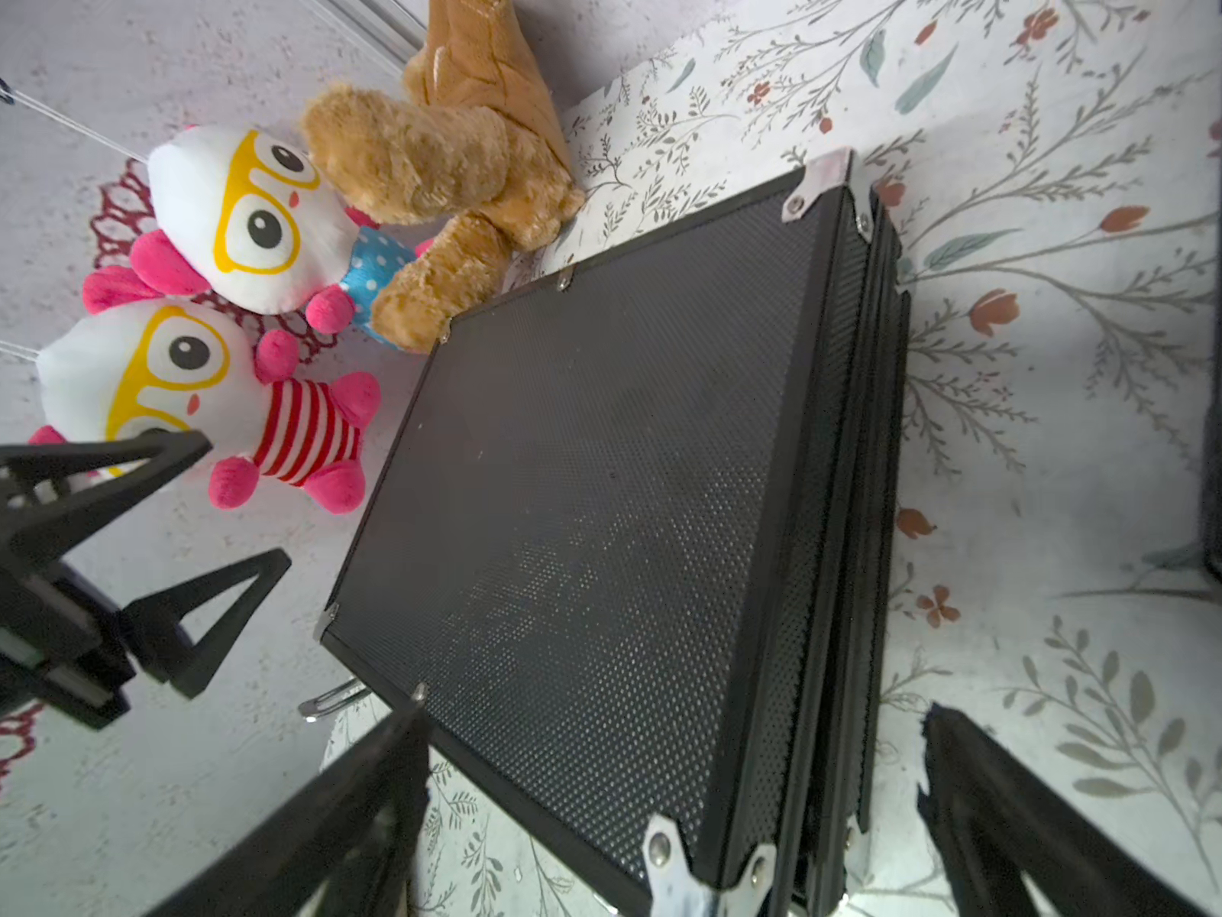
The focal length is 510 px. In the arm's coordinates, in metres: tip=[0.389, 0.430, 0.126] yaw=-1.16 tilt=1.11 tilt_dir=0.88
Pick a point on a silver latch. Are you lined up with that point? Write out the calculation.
Silver latch: at (833, 170)
Going straight down, the gripper lands at: (800, 739)
Error right in the picture ~ 0.034 m
Error up in the picture ~ 0.153 m
Picture right, in the arm's axes = (cos(yaw), sin(yaw)) = (cos(-1.16), sin(-1.16)) = (0.399, -0.917)
Picture up, in the arm's axes = (-sin(yaw), cos(yaw)) = (0.917, 0.399)
Move = error right * picture right + error up * picture up = 0.034 * (0.399, -0.917) + 0.153 * (0.917, 0.399) = (0.154, 0.030) m
Target = tip + move = (0.389, 0.430) + (0.154, 0.030) = (0.543, 0.460) m
Length of the move = sqrt(0.154**2 + 0.030**2) = 0.157 m
Lined up (within 0.02 m)? 0.157 >= 0.02, so no
